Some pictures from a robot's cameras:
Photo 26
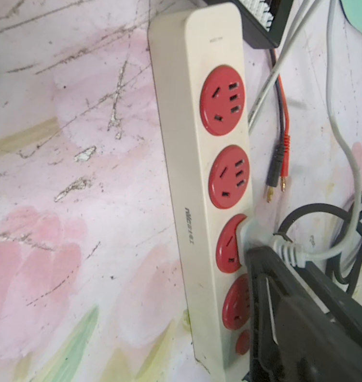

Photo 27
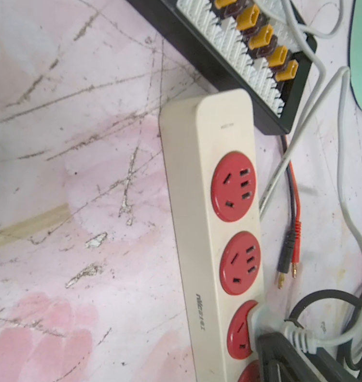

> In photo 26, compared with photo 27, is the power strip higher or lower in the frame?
higher
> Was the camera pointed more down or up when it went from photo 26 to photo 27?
up
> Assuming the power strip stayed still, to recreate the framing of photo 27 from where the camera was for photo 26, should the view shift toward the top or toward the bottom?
toward the top
